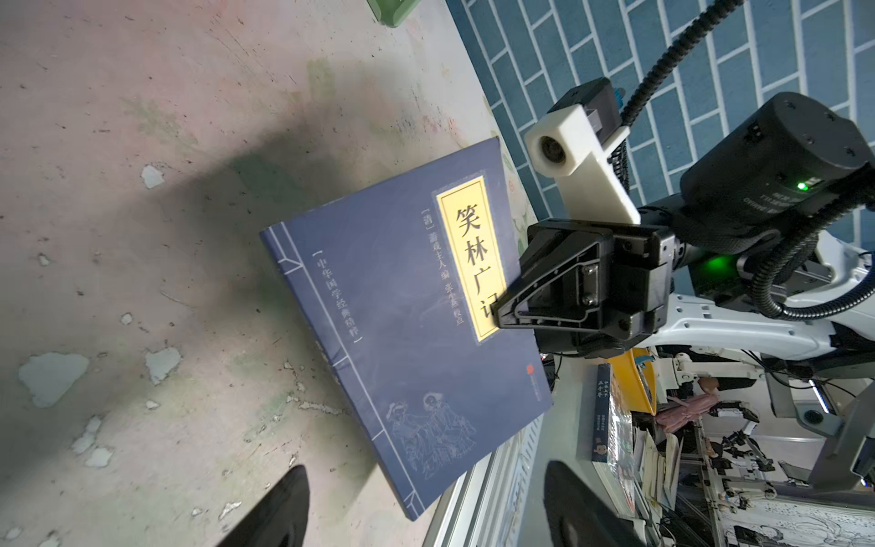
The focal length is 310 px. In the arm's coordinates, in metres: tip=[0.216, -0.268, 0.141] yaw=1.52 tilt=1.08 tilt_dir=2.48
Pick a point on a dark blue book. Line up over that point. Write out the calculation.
Dark blue book: pixel (407, 327)
Where the gripper would land: (253, 449)
Offset right in the image ≈ 0.038 m
Offset up in the image ≈ 0.060 m
Image right, in the arm's axes = (cos(yaw), sin(yaw)) = (cos(1.52), sin(1.52)) = (0.051, 0.999)
Image up, in the arm's axes = (-sin(yaw), cos(yaw)) = (-0.999, 0.051)
Move = offset right × image right + offset up × image up = 0.038 × (0.051, 0.999) + 0.060 × (-0.999, 0.051) = (-0.058, 0.041) m
Goal = tip + move = (0.216, -0.268) + (-0.058, 0.041) = (0.158, -0.227) m
Length of the move = √((-0.058)² + 0.041²) = 0.071 m
Lined up before moving (within 0.02 m)? 0.071 ≥ 0.02, so no
